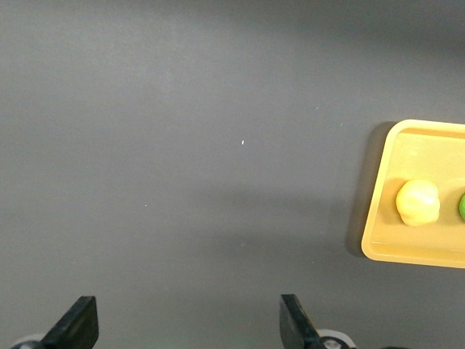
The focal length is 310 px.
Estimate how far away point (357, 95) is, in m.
0.544
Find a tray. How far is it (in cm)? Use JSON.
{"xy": [422, 149], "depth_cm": 56.3}
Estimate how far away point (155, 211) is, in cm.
60.9
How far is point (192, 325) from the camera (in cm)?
67.7
